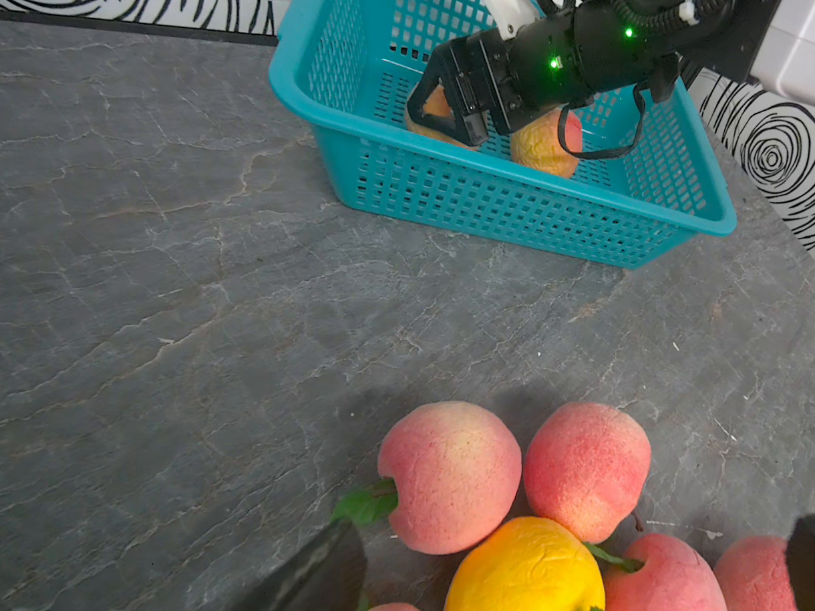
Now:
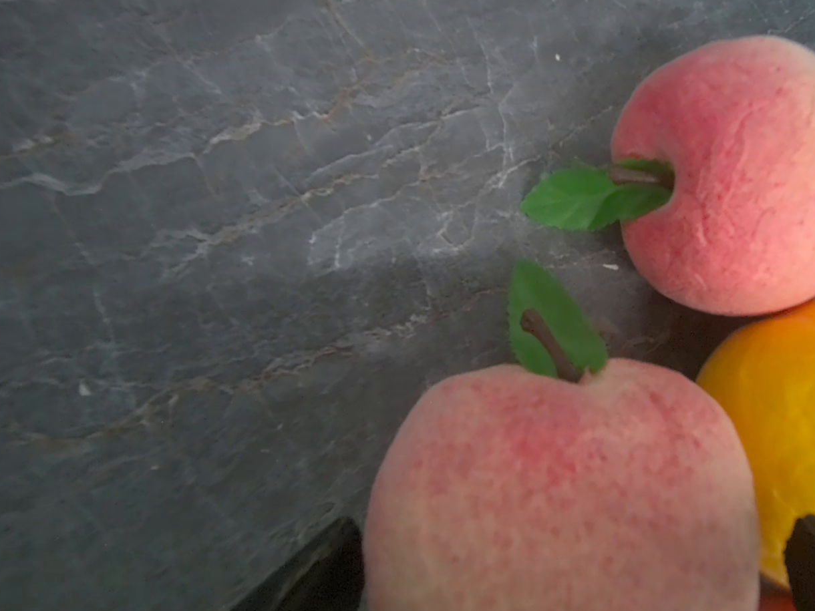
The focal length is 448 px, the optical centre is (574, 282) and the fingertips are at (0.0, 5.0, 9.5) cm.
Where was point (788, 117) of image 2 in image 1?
[435, 456]
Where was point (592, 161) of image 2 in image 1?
[365, 484]
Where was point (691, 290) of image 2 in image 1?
[421, 547]
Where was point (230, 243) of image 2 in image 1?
[134, 610]
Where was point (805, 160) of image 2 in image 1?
[445, 476]
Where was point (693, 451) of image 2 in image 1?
out of view
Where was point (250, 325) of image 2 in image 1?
out of view
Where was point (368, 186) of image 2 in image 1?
[226, 541]
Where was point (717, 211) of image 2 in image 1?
[412, 509]
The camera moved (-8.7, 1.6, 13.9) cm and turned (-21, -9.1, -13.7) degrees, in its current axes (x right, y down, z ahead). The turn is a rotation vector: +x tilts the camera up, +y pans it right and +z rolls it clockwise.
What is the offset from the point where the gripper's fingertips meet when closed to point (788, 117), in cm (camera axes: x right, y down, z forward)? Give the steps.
Match in image 1: (435, 456)
Lens distortion: small
Without the rotation = (435, 456) rotated by (21, 9.1, 13.7) degrees = (501, 256)
Parallax in x = 501 - 788 = -287 px
Pixels from centre = 501 - 574 = -73 px
Depth = (focal length * move right - pixels from centre * move ahead) / parallax = (448 * (-8.7) - (-73) * 13.9) / (-287) = (-3897.6 - (-1014.7)) / (-287) = -2882.9 / (-287) = 10.0 cm
Right of the camera ≈ 4.8 cm
Down from the camera ≈ -3.5 cm
Offset = (right, down, depth) - fingertips = (4.8, -3.5, 10.0) - (0.0, 5.0, 9.5) = (4.8, -8.5, 0.5) cm
Would the fingertips close on that exact spot? no
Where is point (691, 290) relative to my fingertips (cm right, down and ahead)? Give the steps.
Match in image 1: (421, 547)
Lens distortion: small
Without the rotation = (421, 547) rotated by (21, 9.1, 13.7) degrees = (479, 325)
Parallax in x = 479 - 691 = -212 px
Pixels from centre = 479 - 574 = -95 px
Depth = (focal length * move right - pixels from centre * move ahead) / parallax = (448 * (-8.7) - (-95) * 13.9) / (-212) = (-3897.6 - (-1320.5)) / (-212) = -2577.1 / (-212) = 12.2 cm
Right of the camera = (x - centre x) * depth / focal length = (691 - 574) * 12.2 / 448 = 3.2 cm
Down from the camera = (y - centre y) * depth / focal length = (290 - 282) * 12.2 / 448 = 0.2 cm
Offset = (right, down, depth) - fingertips = (3.2, 0.2, 12.2) - (0.0, 5.0, 9.5) = (3.2, -4.8, 2.7) cm
Would the fingertips close on that exact spot? no
